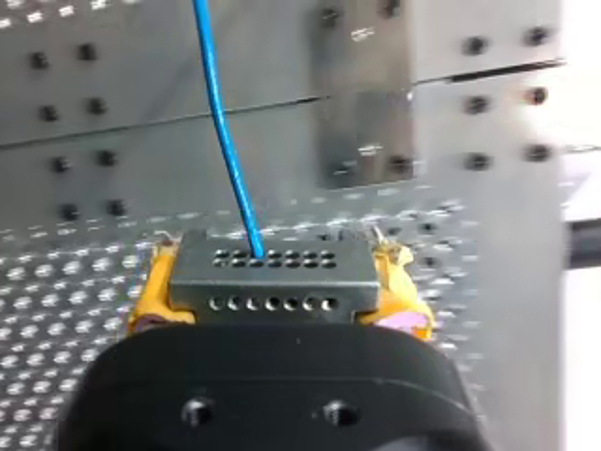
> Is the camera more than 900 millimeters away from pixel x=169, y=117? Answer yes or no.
no
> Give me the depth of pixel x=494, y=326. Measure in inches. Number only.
13.9
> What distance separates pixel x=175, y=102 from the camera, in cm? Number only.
35.1
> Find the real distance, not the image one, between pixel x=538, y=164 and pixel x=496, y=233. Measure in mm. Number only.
45
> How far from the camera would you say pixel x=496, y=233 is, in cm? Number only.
34.3
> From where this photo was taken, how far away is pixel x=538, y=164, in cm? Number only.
33.2
